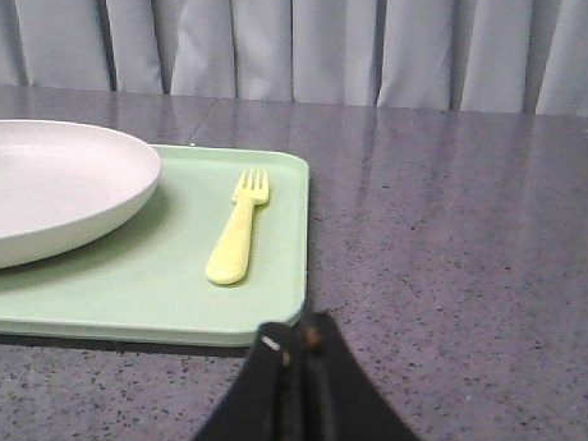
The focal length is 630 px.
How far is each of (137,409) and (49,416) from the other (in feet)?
0.11

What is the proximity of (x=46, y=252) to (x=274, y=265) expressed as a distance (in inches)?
4.84

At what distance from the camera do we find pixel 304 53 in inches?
28.63

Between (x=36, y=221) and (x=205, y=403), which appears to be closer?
(x=205, y=403)

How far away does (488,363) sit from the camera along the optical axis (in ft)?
0.95

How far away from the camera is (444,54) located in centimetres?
71.9

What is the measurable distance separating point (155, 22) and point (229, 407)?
0.73 metres

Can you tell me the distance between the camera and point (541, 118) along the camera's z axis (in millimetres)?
734

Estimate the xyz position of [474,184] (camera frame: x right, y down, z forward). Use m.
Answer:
(0.145, -0.029, 0.509)

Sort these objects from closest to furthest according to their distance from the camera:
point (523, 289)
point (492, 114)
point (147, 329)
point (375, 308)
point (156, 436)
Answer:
point (156, 436) → point (147, 329) → point (375, 308) → point (523, 289) → point (492, 114)

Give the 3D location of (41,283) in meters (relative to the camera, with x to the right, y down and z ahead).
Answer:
(-0.133, 0.033, 0.333)

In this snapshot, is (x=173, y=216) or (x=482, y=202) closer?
(x=173, y=216)

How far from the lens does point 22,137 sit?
506 millimetres

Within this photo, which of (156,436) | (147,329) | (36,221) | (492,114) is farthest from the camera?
(492,114)

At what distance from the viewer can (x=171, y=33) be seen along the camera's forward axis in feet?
2.46

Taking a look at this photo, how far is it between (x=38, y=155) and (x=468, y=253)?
0.34m

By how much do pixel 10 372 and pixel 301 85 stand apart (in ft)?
1.78

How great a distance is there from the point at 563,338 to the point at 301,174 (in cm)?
24.1

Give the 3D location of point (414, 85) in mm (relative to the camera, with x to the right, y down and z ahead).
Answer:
(142, -159, 736)

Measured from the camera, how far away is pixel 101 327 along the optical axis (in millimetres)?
280

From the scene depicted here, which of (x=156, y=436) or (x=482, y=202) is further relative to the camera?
(x=482, y=202)

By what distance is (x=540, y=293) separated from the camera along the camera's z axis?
13.83 inches

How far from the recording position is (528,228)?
1.426 feet
